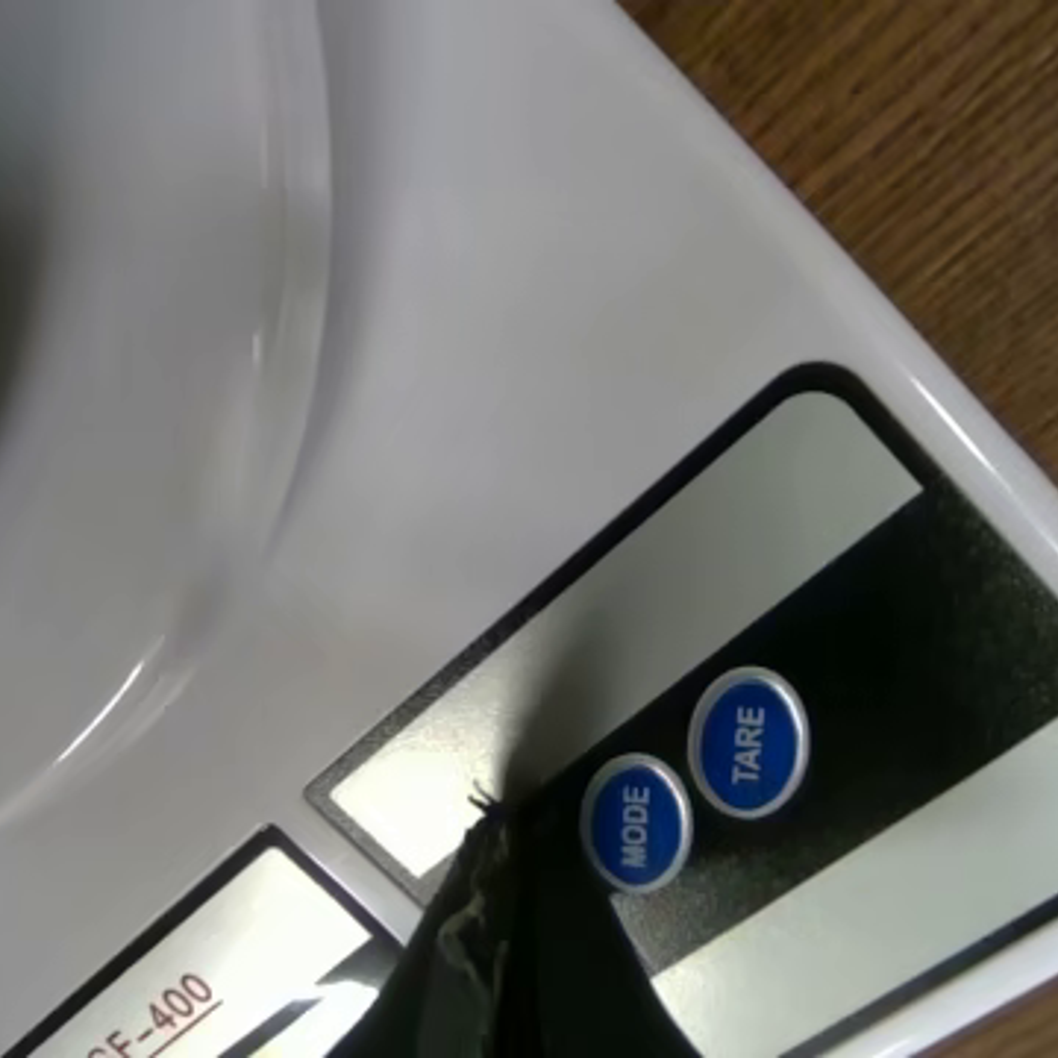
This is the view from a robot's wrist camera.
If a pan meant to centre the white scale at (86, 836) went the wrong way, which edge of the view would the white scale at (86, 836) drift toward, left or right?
left
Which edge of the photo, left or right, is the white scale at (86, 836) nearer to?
left
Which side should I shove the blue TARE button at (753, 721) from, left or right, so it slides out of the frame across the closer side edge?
left
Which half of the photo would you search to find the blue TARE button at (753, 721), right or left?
right
